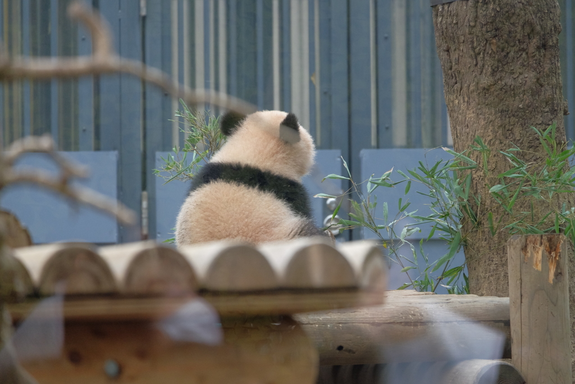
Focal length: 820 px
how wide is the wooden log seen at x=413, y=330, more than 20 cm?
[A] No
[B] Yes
[B] Yes
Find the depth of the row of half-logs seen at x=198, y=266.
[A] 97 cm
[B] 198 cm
[B] 198 cm
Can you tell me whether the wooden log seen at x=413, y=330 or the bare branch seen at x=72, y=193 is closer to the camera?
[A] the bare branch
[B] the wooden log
[A] the bare branch
